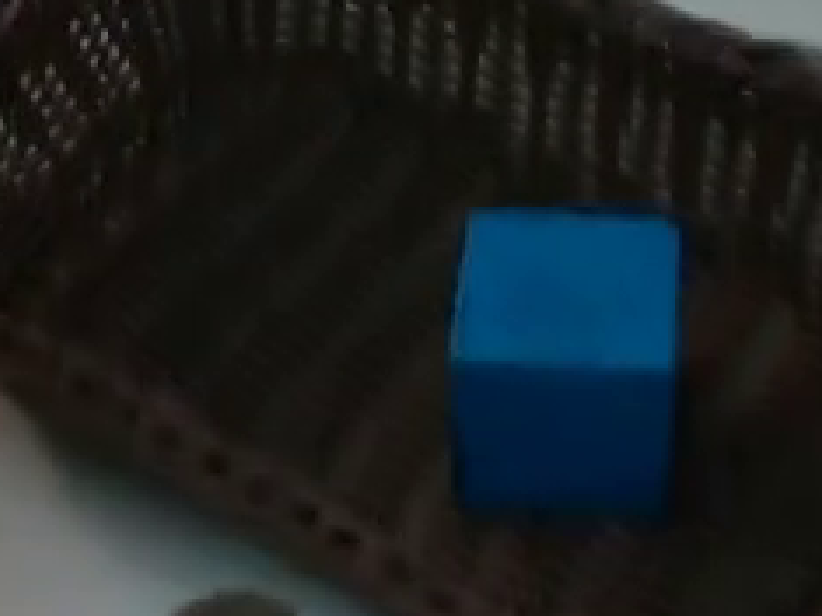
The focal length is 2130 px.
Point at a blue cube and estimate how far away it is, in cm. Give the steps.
Location: (568, 295)
Endpoints: (559, 512), (569, 211)
Size in the image = √((569 − 559)² + (512 − 211)²) = 301 px
Actual size ≈ 6.9 cm
Distance = focal length × actual size ÷ size in the image = 2130 × 6.9 ÷ 301 = 48.8 cm
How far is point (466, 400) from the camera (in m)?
0.467
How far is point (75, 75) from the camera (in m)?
0.587
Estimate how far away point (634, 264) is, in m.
0.480
